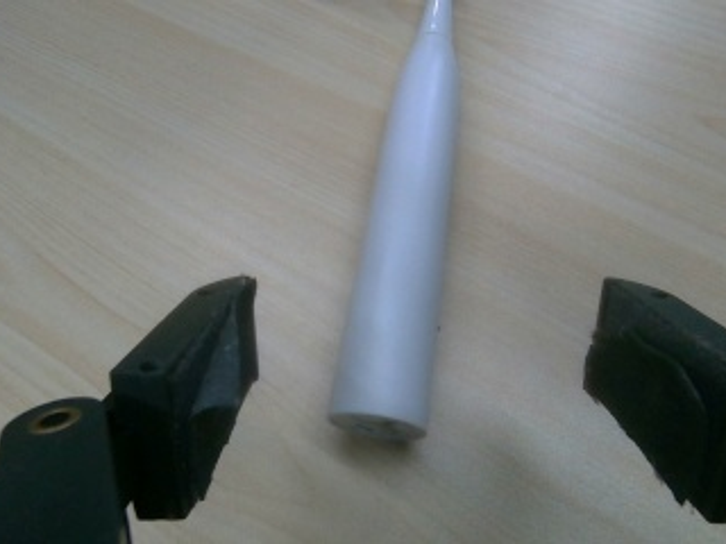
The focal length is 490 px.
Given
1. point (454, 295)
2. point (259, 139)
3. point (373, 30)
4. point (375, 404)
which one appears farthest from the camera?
point (373, 30)

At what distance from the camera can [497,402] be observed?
0.470 ft

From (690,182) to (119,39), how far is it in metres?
0.25

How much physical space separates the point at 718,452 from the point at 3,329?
19.1 cm

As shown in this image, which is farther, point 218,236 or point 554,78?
point 554,78

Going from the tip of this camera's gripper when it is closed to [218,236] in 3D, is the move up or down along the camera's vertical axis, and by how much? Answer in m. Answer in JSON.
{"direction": "up", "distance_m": 0.021}

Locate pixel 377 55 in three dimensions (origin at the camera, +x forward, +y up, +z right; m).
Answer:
(0.216, 0.095, 0.007)

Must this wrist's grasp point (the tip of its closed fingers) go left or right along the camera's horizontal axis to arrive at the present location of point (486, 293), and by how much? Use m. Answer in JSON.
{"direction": "right", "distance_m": 0.028}

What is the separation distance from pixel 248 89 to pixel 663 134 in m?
0.17

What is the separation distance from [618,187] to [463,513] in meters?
0.13

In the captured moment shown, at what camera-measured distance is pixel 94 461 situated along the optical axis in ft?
0.18

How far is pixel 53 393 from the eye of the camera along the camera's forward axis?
0.494 ft

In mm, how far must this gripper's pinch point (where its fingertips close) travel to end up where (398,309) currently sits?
26

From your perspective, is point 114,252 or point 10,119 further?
point 10,119

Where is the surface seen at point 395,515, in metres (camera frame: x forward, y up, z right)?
(0.131, -0.065, 0.009)

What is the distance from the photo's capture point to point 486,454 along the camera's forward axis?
0.14m

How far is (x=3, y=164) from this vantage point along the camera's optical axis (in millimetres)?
195

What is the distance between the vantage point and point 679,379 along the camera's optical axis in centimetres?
7.0

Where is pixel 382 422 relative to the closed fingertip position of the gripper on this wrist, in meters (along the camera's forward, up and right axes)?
(0.016, -0.031, -0.007)

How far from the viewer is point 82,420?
62mm

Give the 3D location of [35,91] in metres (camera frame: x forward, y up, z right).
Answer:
(0.214, 0.078, -0.141)

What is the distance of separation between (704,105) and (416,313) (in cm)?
15.7

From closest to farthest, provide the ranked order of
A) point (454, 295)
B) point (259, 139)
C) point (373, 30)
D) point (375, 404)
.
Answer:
point (375, 404)
point (454, 295)
point (259, 139)
point (373, 30)

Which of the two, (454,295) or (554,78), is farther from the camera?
(554,78)

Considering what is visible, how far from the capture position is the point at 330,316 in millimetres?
159

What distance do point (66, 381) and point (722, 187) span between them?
0.763ft

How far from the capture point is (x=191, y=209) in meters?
0.18
